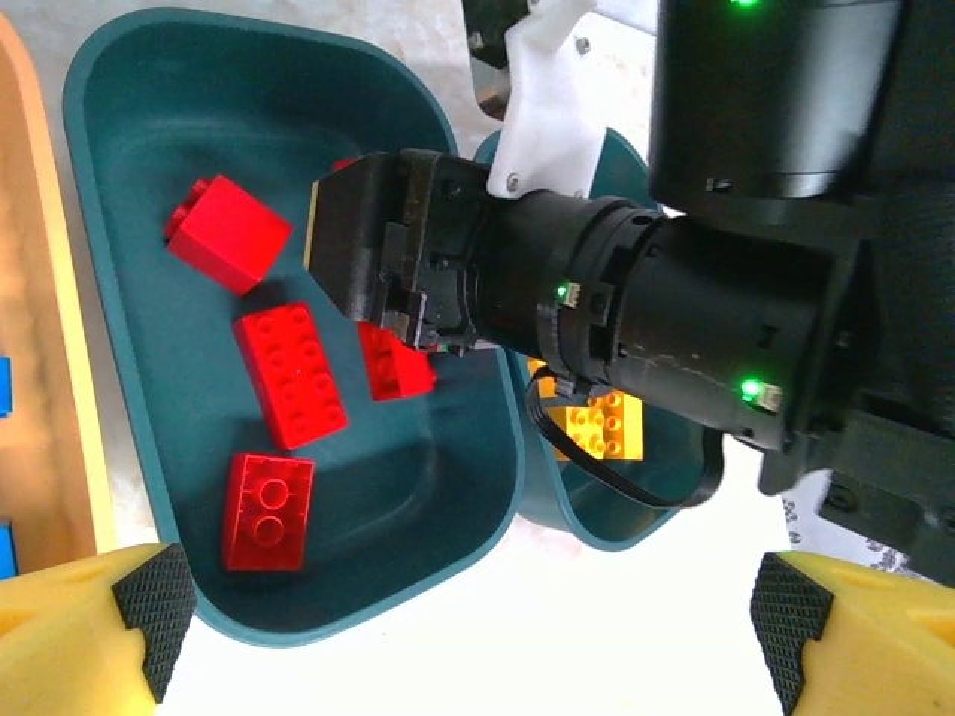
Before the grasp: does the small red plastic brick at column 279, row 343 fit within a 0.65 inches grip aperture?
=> nope
